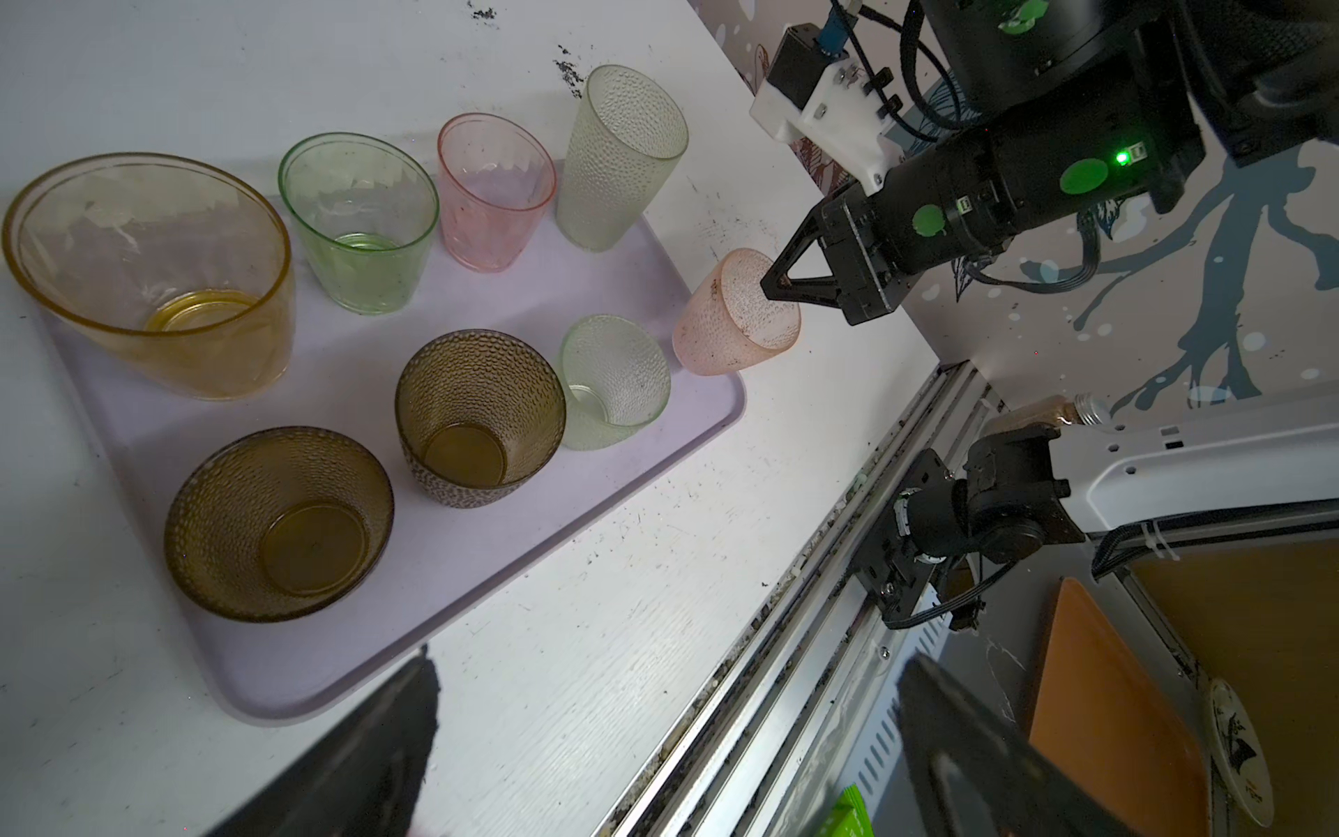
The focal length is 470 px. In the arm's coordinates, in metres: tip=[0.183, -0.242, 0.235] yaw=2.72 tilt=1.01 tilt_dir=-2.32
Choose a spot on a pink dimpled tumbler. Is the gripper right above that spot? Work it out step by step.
Pink dimpled tumbler: at (471, 144)
Going straight down, the gripper lands at: (483, 669)
Gap right in the image ≈ -0.066 m
Gap up in the image ≈ 0.297 m
Image right, in the arm's axes = (cos(yaw), sin(yaw)) = (cos(2.72), sin(2.72)) = (-0.912, 0.409)
Image up, in the arm's axes = (-sin(yaw), cos(yaw)) = (-0.409, -0.912)
Move = gap right × image right + gap up × image up = -0.066 × (-0.912, 0.409) + 0.297 × (-0.409, -0.912) = (-0.061, -0.298) m
Target = tip + move = (0.183, -0.242) + (-0.061, -0.298) = (0.122, -0.540) m
Distance to move = √((-0.061)² + (-0.298)²) = 0.304 m
Lined up (within 0.02 m)? 0.304 ≥ 0.02, so no
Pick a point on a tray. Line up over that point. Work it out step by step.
Tray: at (281, 669)
Going straight down, the gripper lands at: (483, 669)
Gap right in the image ≈ -0.095 m
Gap up in the image ≈ 0.001 m
Image right, in the arm's axes = (cos(yaw), sin(yaw)) = (cos(2.72), sin(2.72)) = (-0.912, 0.409)
Image up, in the arm's axes = (-sin(yaw), cos(yaw)) = (-0.409, -0.912)
Move = gap right × image right + gap up × image up = -0.095 × (-0.912, 0.409) + 0.001 × (-0.409, -0.912) = (0.086, -0.040) m
Target = tip + move = (0.183, -0.242) + (0.086, -0.040) = (0.269, -0.282) m
Distance to move = √(0.086² + (-0.040)²) = 0.095 m
Lined up to begin with (within 0.02 m)? 0.095 ≥ 0.02, so no
